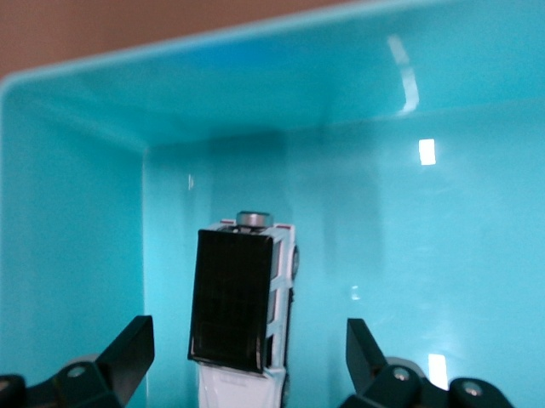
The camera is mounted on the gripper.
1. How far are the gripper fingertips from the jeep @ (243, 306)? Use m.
0.013 metres
